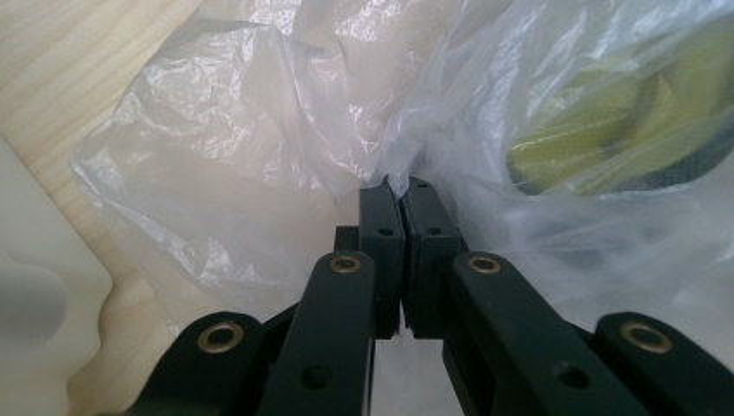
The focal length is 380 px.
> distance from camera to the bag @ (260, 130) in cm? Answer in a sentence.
By my estimate, the bag @ (260, 130) is 13.4 centimeters from the camera.
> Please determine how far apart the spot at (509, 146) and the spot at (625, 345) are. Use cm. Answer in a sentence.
The segment joining the spot at (509, 146) and the spot at (625, 345) has a length of 8.4 centimeters.
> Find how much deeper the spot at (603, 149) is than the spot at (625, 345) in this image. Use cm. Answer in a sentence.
Behind the spot at (625, 345), at a greater camera distance, sits the spot at (603, 149), by 7.4 centimeters.
